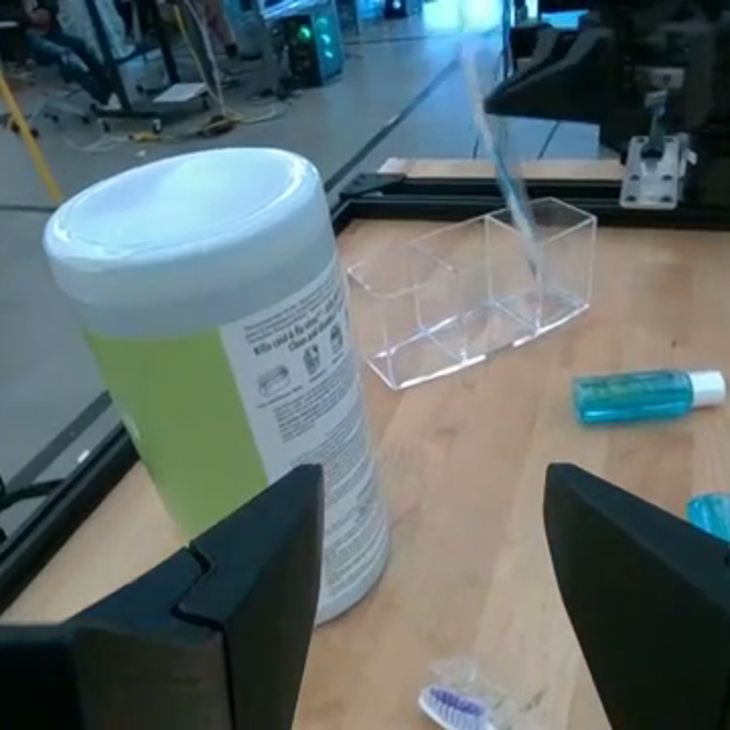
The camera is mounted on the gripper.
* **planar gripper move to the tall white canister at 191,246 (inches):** 2.7 to the left, then 0.8 up
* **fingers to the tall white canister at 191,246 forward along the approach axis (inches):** 4.5
